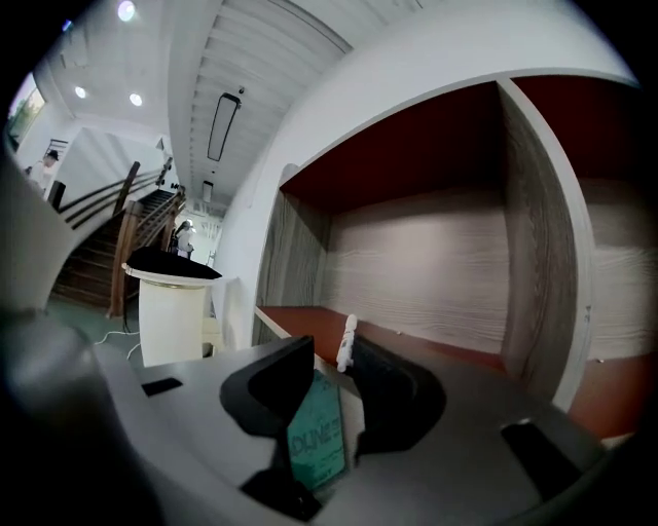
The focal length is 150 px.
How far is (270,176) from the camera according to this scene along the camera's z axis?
88.6 cm

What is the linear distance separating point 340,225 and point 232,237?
1708mm

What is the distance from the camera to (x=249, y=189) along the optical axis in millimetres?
1421

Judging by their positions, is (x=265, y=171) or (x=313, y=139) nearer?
(x=313, y=139)

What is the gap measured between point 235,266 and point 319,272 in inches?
42.48

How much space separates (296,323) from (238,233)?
148.3cm

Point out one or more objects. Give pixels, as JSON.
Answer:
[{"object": "white pen", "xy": [348, 342]}, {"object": "teal book", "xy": [316, 441]}]

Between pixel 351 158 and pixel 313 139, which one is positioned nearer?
pixel 351 158

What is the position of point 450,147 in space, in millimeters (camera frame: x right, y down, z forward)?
(116, -115, 111)

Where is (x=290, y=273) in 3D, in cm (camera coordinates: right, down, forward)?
(-7.5, 1.8, 26.6)

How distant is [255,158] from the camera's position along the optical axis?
1.859 meters

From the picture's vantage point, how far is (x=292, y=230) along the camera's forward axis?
26.8 cm

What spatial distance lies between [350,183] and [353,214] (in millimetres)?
88

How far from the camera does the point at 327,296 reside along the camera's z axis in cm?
30.6

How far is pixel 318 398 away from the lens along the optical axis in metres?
0.206

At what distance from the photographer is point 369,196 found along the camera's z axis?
244 millimetres

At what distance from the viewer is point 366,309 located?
24.2 cm

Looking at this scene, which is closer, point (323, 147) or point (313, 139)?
point (323, 147)
